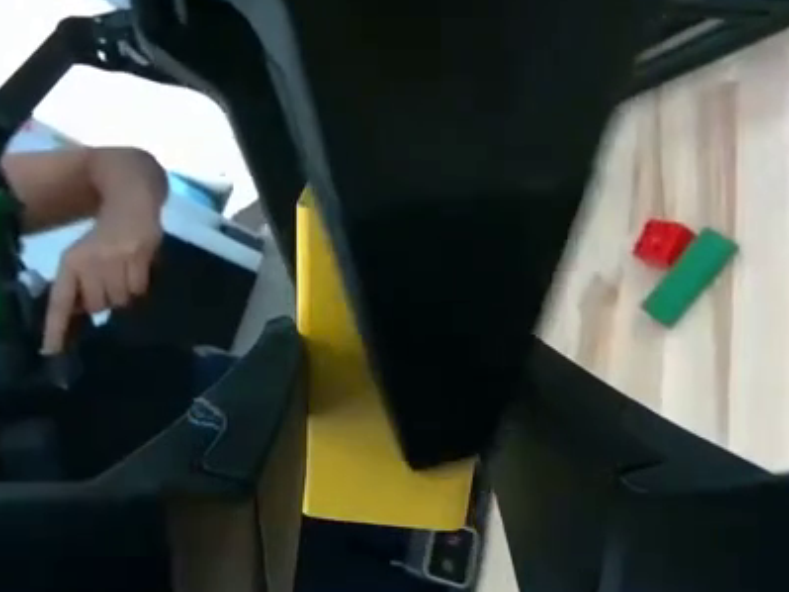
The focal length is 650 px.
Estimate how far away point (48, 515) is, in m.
0.04
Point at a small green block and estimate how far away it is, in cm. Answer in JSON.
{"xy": [683, 286], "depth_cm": 45.7}
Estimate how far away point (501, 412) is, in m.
0.08
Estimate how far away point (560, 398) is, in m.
0.08
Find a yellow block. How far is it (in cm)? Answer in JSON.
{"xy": [366, 488], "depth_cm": 10.8}
